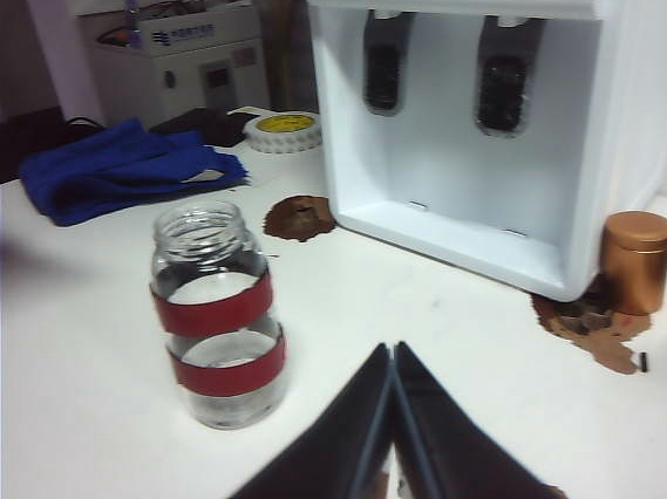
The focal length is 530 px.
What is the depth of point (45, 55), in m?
2.21
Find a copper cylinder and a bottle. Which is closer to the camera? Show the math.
Copper cylinder: at (637, 241), depth: about 38.0 cm
Bottle: at (212, 294), depth: about 27.9 cm
Comparison: 27.9 < 38.0
Closer: bottle
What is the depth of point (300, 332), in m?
0.40
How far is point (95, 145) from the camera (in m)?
0.71
